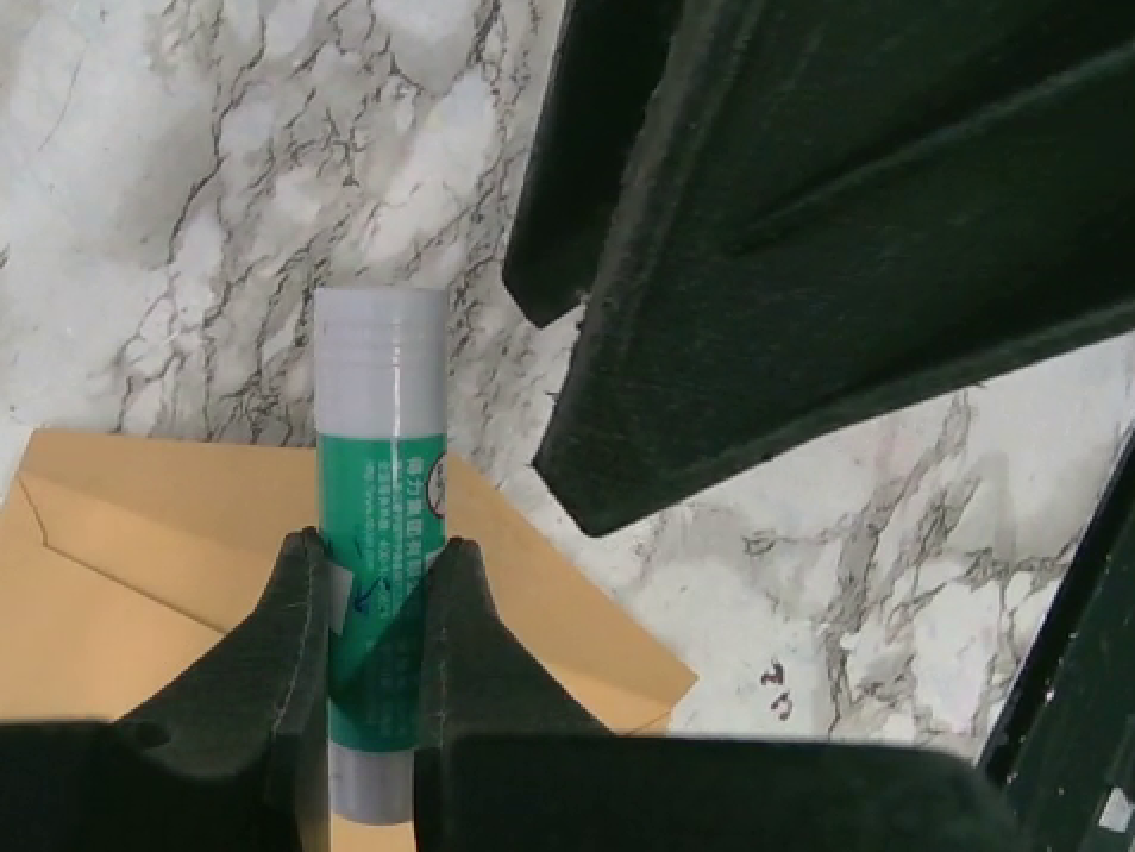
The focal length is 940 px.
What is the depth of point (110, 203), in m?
0.279
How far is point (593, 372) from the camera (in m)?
0.098
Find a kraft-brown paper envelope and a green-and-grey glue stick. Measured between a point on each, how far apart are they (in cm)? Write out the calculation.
Kraft-brown paper envelope: at (134, 546), depth ≈ 27.2 cm
Green-and-grey glue stick: at (377, 348), depth ≈ 13.0 cm
Offset in the image plane ≈ 9.1 cm
Depth offset = 27.2 - 13.0 = 14.2 cm
Total distance = √(offset in the image plane² + depth offset²) = √(9.1² + 14.2²) = 16.9 cm
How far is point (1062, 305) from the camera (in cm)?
8.7
